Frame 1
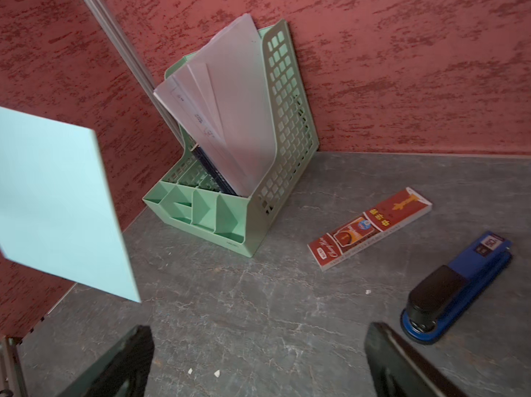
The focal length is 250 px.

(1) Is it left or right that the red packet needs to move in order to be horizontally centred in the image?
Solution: Left.
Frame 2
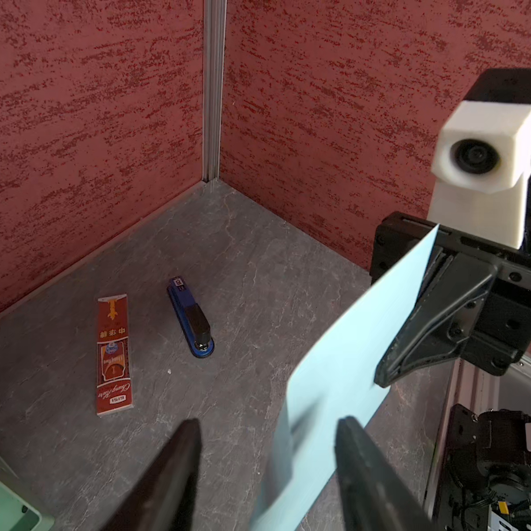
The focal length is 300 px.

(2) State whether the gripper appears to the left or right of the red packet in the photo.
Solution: Right.
